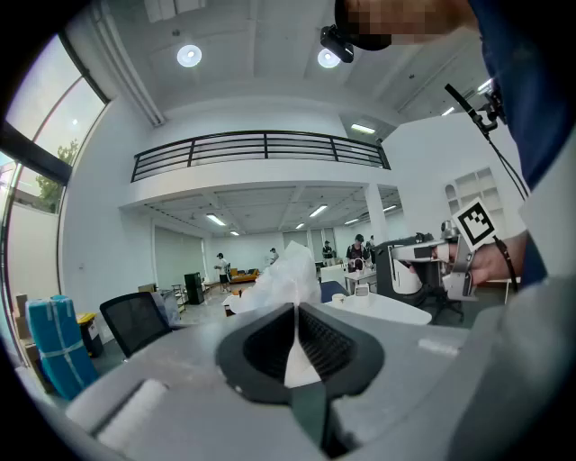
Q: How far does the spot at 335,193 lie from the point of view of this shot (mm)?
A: 3553 millimetres
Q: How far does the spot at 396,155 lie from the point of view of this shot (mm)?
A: 2495 millimetres
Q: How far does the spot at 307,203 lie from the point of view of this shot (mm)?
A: 4003 millimetres
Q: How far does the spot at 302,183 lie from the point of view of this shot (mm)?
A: 2432 millimetres
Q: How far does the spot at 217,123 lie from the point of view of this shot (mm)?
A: 2341 millimetres
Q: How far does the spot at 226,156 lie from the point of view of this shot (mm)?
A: 2273 millimetres
